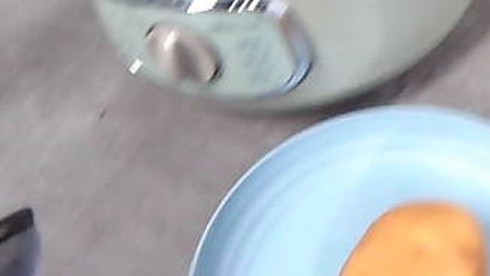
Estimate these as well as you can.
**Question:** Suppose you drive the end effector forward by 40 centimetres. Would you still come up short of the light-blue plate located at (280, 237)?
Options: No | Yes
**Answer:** No

